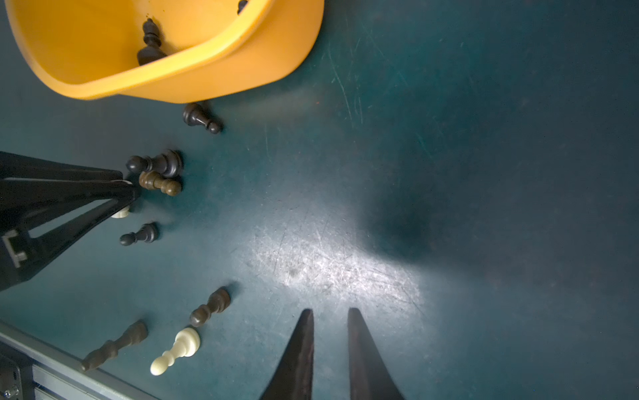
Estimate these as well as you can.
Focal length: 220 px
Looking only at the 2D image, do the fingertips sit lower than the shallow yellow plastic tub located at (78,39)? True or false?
True
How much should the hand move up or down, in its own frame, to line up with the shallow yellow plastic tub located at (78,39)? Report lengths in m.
0.107 up
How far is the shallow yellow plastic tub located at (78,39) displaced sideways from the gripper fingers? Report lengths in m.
0.149 to the left
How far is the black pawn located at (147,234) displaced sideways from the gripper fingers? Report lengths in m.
0.151 to the left
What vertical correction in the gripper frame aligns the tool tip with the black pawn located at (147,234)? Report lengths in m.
0.024 down
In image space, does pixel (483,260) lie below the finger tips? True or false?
False
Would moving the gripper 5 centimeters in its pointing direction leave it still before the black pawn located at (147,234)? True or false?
True
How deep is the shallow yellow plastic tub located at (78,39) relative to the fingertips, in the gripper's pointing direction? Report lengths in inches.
3.8
